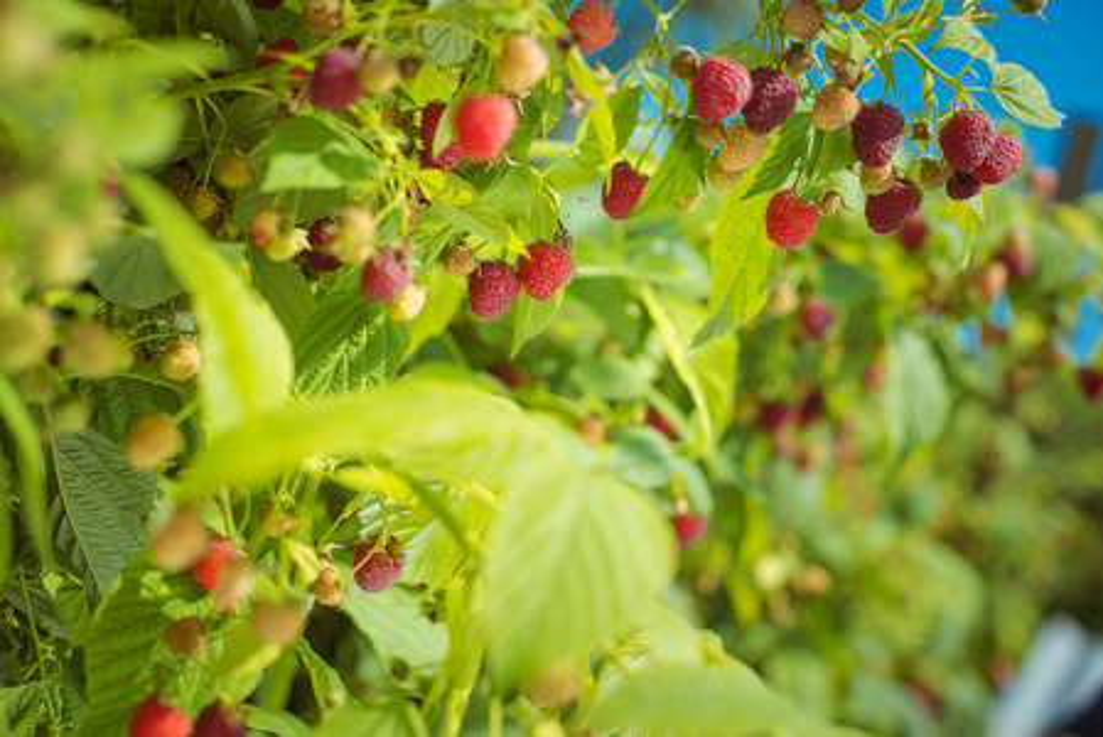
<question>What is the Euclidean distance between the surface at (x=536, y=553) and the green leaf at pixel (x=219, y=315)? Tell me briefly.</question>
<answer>Straight line: 10.2 cm.</answer>
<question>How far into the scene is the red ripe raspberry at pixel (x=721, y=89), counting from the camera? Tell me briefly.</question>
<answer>I'd estimate 48.1 cm.</answer>
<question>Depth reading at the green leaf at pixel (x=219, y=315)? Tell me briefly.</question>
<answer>Close to 34.3 cm.</answer>
